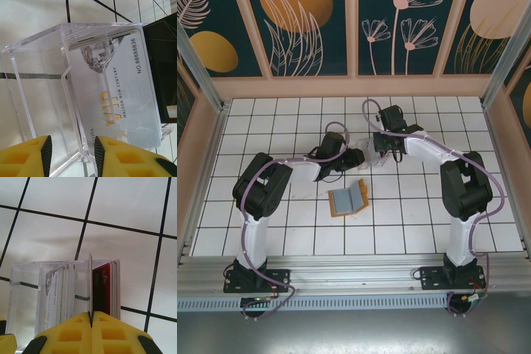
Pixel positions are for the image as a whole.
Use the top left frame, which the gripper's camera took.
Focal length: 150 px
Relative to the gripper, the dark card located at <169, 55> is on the right.
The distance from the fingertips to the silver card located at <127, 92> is 5.3 centimetres.
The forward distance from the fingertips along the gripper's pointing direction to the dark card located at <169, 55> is 3.7 centimetres.
